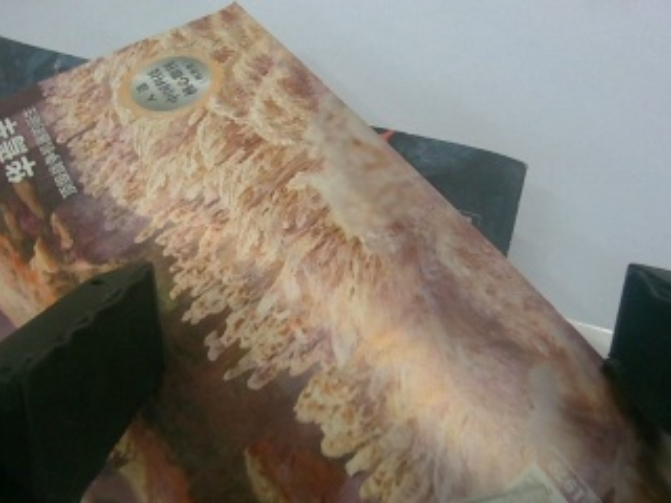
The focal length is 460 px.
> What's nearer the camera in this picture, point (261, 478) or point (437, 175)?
point (261, 478)
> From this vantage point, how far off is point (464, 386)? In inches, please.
3.5 in
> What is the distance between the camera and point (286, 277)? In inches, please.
4.0 in
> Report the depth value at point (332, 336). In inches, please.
3.8 in
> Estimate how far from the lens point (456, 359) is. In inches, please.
3.6 in
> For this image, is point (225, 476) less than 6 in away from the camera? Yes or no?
yes
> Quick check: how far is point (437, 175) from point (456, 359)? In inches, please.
2.0 in
